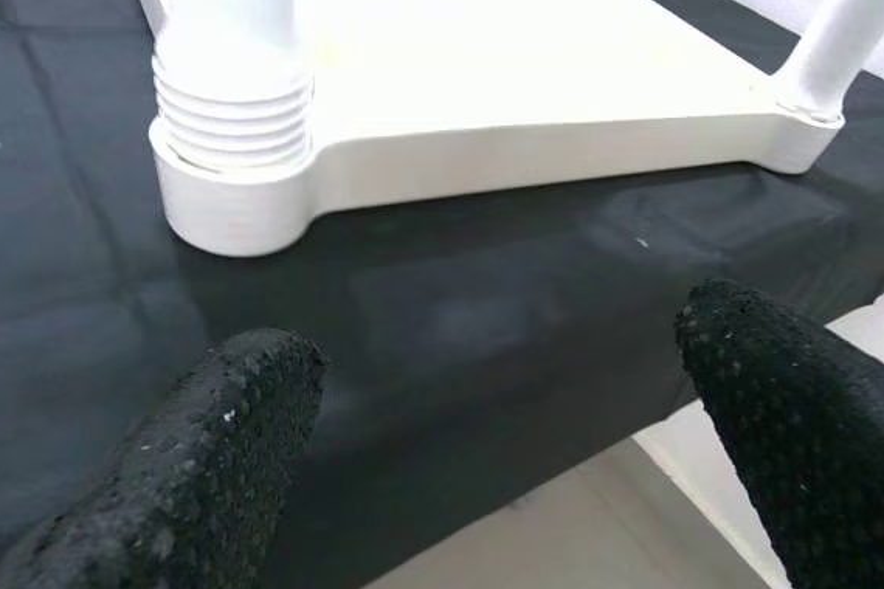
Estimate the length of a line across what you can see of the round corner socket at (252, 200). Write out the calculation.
Real size ≈ 5.5 cm
Edges: (159, 181), (312, 213)
Size in pixels = √((312 − 159)² + (213 − 181)²) = 156 px
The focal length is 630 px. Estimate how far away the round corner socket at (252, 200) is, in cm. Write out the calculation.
Distance = focal length × real size / size in pixels = 630 × 5.5 / 156 = 22.2 cm
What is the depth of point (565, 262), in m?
0.285
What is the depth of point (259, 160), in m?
0.216
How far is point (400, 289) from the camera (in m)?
0.249
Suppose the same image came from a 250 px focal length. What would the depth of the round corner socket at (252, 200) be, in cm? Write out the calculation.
Distance = focal length × real size / size in pixels = 250 × 5.5 / 156 = 8.8 cm
